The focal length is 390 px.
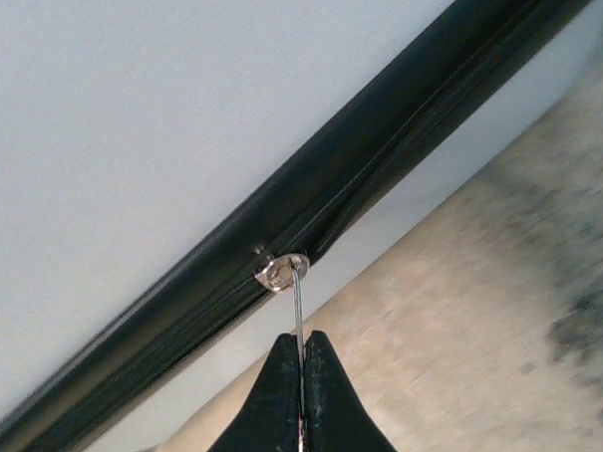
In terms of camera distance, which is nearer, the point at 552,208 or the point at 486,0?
the point at 486,0

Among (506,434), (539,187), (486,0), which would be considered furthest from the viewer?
(539,187)

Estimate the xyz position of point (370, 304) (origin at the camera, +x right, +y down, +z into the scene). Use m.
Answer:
(0.035, 0.040, 0.200)

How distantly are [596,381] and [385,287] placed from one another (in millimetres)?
91

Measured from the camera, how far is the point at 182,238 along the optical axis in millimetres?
104

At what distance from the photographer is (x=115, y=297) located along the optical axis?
10.8 cm

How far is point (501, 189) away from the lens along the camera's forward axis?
0.619 feet

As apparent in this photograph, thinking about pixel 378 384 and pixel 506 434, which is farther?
pixel 378 384

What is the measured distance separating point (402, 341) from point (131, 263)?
0.134 meters

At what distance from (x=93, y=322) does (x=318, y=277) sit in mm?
95

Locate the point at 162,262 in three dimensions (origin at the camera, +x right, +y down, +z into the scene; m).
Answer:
(-0.038, 0.010, 0.107)

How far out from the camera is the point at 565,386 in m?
0.156

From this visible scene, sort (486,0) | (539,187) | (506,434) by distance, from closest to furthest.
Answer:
1. (486,0)
2. (506,434)
3. (539,187)

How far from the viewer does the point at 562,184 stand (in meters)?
0.177

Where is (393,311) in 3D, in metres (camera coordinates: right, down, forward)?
(0.045, 0.042, 0.194)

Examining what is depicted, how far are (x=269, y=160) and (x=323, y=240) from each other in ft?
0.089

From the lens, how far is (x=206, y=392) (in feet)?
0.659

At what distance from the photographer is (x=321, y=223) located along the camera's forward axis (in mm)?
107

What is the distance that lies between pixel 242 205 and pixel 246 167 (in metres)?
0.012

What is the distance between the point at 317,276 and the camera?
0.584 feet

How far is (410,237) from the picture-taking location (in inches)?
7.91

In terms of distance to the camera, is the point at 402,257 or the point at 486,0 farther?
the point at 402,257

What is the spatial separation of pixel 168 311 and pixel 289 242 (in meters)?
0.039
